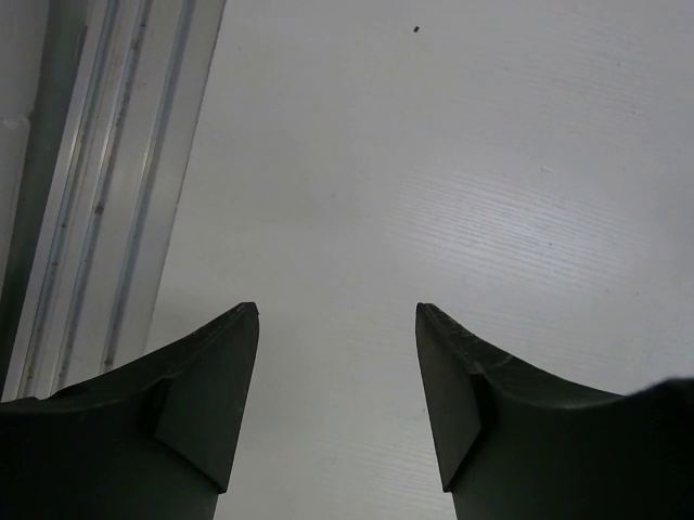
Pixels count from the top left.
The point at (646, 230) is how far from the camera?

About 12.3 inches.

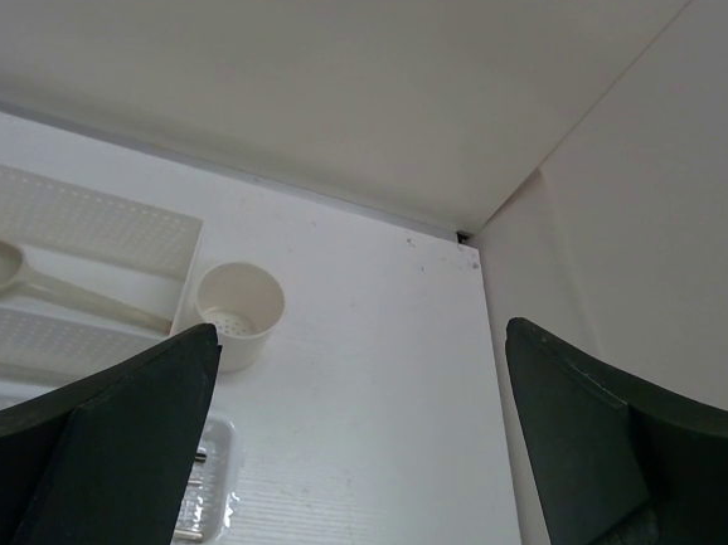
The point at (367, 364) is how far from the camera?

About 20.9 inches.

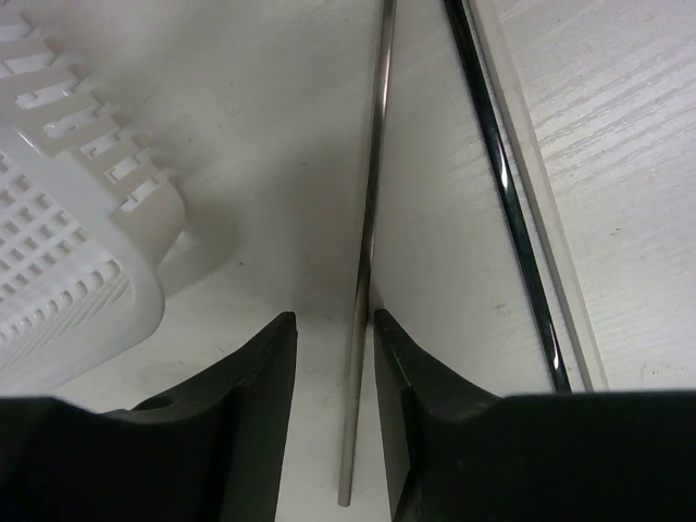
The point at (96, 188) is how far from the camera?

About 3.6 inches.

